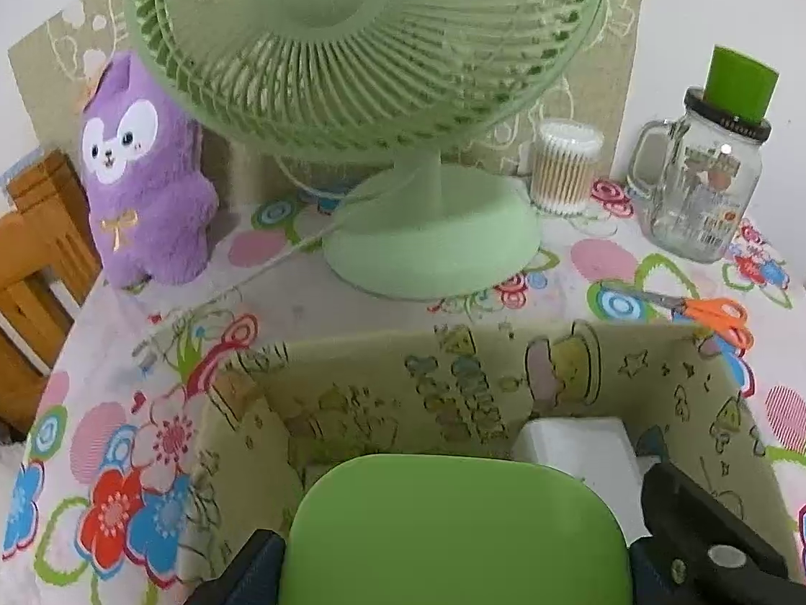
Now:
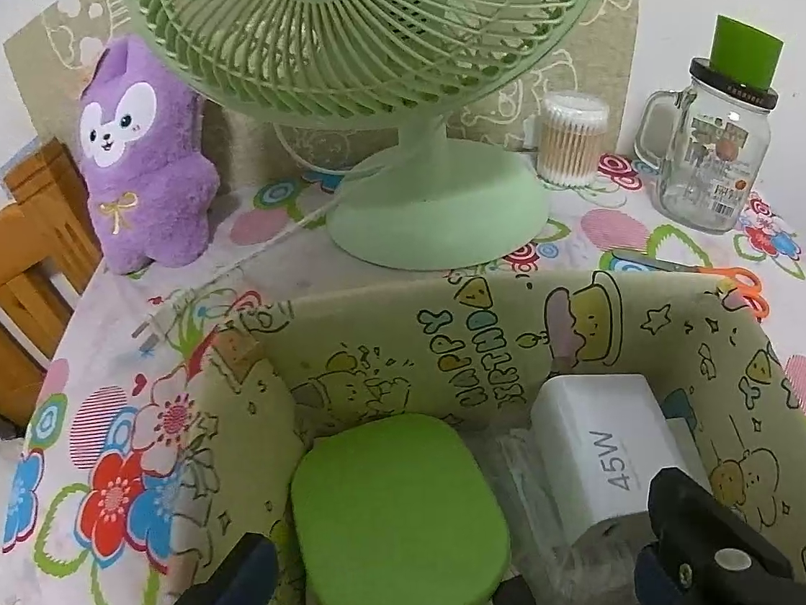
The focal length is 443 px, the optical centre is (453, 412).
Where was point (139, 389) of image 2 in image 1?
[138, 406]
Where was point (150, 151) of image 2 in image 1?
[152, 170]
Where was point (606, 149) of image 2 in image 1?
[600, 175]
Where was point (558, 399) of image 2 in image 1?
[536, 444]
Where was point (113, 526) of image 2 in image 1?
[113, 540]
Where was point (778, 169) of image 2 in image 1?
[774, 192]
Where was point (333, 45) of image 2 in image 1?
[328, 83]
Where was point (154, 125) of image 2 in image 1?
[155, 144]
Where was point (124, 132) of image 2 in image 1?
[126, 150]
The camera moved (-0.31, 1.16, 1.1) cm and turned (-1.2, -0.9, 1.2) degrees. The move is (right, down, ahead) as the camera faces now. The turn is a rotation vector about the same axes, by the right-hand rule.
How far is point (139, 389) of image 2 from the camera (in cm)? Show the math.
Same point in image 1: (138, 406)
Lens distortion: too large to triangulate
Estimated depth ~ 24.7 cm
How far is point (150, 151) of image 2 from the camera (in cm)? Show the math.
Same point in image 1: (152, 170)
Lens distortion: too large to triangulate
Estimated depth ~ 23.2 cm
